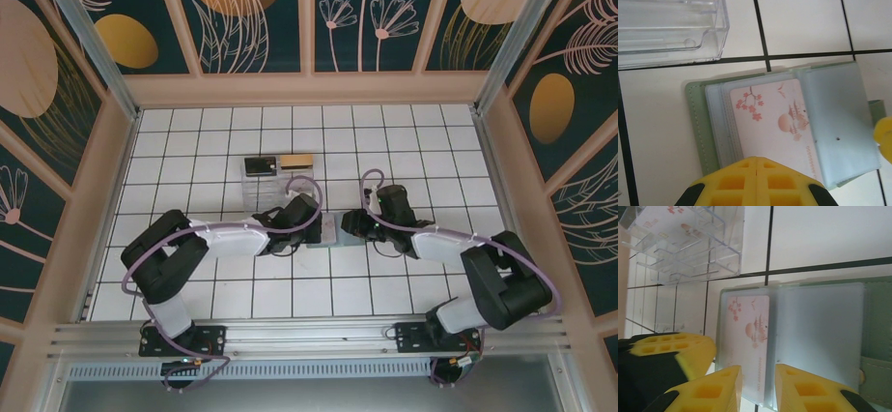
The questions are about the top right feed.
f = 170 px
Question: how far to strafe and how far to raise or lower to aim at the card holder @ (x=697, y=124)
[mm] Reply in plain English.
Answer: The move is 38 millimetres left and 12 millimetres up.

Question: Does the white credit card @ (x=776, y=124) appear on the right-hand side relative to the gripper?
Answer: yep

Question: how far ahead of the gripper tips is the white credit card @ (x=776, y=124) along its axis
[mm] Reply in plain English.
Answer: About 33 millimetres.

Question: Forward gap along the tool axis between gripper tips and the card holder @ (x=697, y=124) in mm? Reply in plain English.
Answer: Around 23 millimetres to go.

